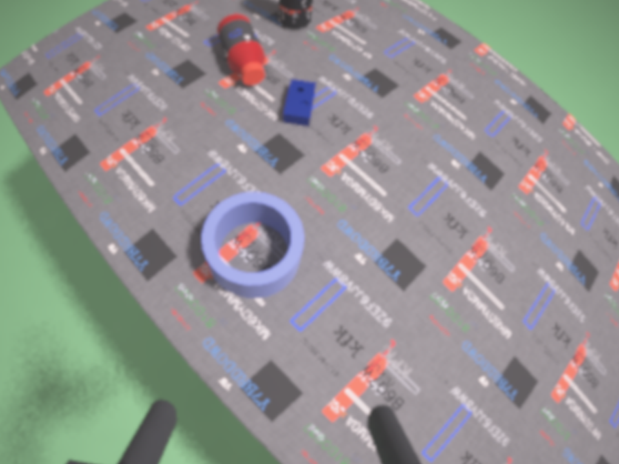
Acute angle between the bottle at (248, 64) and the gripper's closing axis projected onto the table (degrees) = 71
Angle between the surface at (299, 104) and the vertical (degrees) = 89
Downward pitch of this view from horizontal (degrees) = 65
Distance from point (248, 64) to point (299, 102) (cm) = 8.5
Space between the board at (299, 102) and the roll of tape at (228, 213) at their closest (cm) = 13.5
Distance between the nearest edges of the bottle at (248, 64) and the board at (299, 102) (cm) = 3.5
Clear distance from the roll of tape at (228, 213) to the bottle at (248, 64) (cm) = 18.7
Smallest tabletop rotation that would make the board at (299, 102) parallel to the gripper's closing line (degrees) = 82
